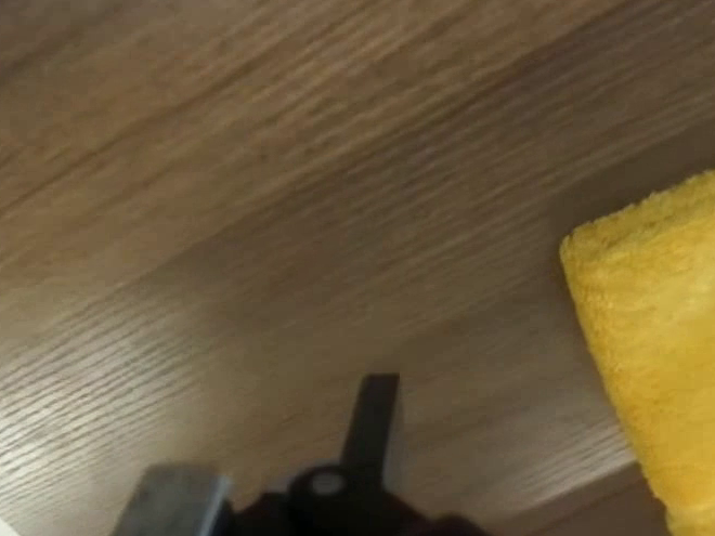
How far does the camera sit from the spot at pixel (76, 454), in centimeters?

approximately 36.0 centimeters

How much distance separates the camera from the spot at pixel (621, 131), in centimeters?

approximately 27.4 centimeters

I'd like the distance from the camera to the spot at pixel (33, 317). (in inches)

approximately 13.2 inches

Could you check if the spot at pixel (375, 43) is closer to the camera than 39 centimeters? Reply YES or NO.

YES

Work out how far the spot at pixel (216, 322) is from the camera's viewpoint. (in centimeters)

approximately 32.6 centimeters

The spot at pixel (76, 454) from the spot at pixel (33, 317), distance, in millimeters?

approximately 66 millimeters

